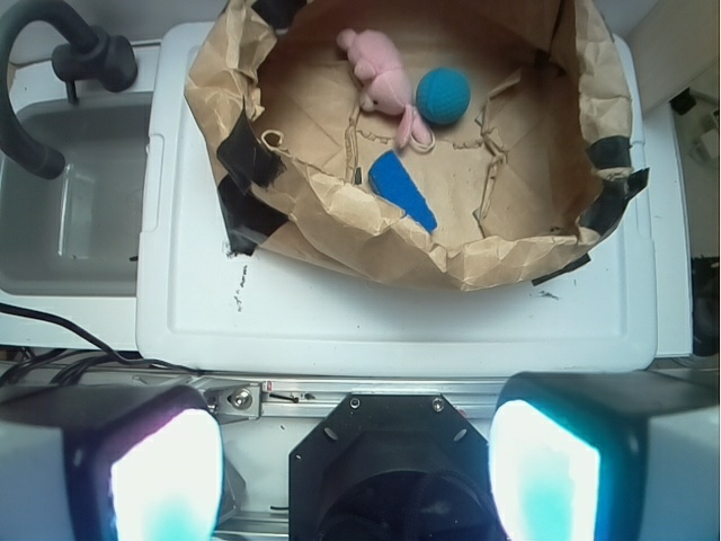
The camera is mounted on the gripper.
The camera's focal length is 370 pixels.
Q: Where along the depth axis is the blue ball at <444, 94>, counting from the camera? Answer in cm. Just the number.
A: 26.6
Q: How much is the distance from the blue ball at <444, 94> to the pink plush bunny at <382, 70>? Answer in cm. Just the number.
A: 5.0
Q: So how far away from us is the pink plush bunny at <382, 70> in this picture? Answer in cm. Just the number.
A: 27.3
